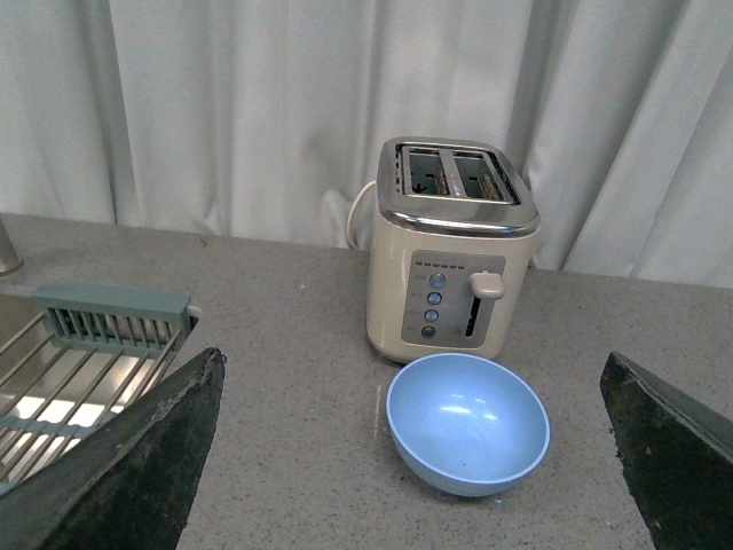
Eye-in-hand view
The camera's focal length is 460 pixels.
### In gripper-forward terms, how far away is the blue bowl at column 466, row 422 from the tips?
I'd say 9.2 in.

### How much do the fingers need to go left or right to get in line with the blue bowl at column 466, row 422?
My estimate is 3.4 in right.

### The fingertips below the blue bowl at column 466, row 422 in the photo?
No.

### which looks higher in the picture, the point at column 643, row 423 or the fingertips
In the picture, the fingertips appear higher than the point at column 643, row 423.

